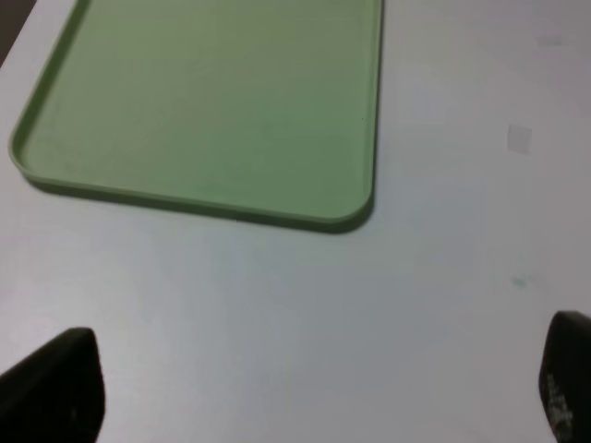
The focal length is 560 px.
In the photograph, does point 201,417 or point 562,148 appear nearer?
point 201,417

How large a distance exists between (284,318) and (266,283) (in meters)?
0.03

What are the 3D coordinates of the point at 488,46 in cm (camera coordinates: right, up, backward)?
(18.2, 16.3, -53.5)

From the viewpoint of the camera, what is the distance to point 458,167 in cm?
45.6

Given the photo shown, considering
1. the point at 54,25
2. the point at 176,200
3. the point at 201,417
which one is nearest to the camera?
the point at 201,417

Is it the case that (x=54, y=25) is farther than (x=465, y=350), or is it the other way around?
(x=54, y=25)

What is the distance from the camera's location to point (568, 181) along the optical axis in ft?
1.50

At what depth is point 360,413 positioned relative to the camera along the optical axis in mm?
350

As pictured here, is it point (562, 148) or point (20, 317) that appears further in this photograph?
point (562, 148)

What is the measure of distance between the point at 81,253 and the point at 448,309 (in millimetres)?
256

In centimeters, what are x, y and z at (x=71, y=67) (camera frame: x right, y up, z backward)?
(-18.5, 12.6, -47.1)

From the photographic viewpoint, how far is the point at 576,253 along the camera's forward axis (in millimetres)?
423

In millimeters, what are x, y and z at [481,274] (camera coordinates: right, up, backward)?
(134, -39, -407)

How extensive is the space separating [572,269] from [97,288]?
1.103 feet

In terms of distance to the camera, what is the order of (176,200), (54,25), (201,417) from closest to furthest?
(201,417), (176,200), (54,25)

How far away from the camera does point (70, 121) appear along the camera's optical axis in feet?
1.45

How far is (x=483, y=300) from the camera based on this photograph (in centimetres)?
39.7

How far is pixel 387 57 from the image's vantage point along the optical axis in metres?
0.52

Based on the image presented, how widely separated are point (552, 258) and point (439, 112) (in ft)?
0.51

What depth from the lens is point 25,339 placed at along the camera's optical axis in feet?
1.16

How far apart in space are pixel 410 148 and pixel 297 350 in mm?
196

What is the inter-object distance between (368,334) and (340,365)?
30mm

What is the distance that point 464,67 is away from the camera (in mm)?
517
